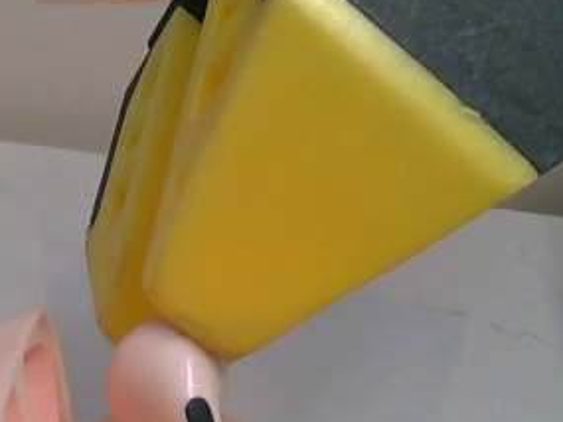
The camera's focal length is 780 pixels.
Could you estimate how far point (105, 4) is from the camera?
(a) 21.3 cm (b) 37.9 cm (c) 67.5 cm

(c) 67.5 cm

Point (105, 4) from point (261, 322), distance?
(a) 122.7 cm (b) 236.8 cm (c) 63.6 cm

(c) 63.6 cm

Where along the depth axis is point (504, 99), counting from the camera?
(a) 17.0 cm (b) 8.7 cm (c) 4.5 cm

(b) 8.7 cm

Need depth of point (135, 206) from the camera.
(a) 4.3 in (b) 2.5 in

(a) 4.3 in

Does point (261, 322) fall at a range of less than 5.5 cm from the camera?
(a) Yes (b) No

(b) No

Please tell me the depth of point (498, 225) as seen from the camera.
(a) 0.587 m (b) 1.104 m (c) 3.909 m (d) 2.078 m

(a) 0.587 m

